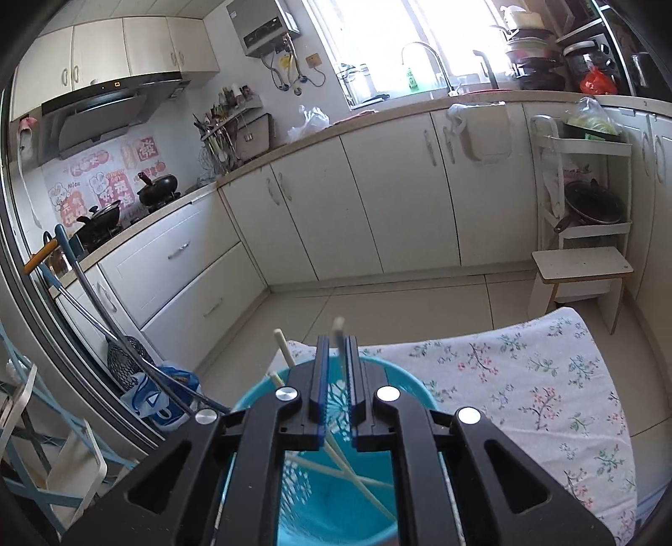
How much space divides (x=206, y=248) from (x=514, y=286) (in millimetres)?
1480

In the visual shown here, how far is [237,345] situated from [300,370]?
132.7 cm

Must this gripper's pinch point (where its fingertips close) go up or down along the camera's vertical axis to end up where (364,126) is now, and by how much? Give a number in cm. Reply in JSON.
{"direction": "up", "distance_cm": 63.8}

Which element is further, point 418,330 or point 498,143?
point 418,330

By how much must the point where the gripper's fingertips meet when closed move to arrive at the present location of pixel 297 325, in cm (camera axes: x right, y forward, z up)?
(-19.9, 112.9, -18.0)

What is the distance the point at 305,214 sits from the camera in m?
1.202

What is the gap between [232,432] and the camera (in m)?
0.065

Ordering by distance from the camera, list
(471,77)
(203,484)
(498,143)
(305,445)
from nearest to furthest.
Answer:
(203,484), (305,445), (498,143), (471,77)

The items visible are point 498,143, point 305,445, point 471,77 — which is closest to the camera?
point 305,445

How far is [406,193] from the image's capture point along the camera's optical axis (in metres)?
0.976

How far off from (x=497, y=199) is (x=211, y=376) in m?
1.516

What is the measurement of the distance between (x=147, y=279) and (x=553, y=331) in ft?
4.214

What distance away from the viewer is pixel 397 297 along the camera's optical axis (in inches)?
46.55

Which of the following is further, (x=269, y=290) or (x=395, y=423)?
(x=269, y=290)

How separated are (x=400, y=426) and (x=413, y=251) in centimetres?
112.0

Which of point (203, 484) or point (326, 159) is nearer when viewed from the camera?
point (203, 484)

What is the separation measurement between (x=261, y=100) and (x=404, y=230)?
1.327 m

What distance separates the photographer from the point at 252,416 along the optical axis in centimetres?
6.6

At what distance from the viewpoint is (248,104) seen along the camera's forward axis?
135.0 centimetres

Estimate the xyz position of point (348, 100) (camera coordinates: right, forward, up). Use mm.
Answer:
(67, 1274, 1088)

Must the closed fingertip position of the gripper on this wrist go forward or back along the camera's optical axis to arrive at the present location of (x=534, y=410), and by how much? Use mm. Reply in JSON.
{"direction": "forward", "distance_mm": 64}

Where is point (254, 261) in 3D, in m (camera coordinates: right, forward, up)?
(-0.498, 1.496, 0.123)

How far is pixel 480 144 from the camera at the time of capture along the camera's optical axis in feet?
2.188

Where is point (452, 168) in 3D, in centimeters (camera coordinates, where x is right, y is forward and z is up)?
(43.4, 84.4, 42.9)

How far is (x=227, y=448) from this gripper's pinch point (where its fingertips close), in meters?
0.078

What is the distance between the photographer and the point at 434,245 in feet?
3.484

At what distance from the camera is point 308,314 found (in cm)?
130.3
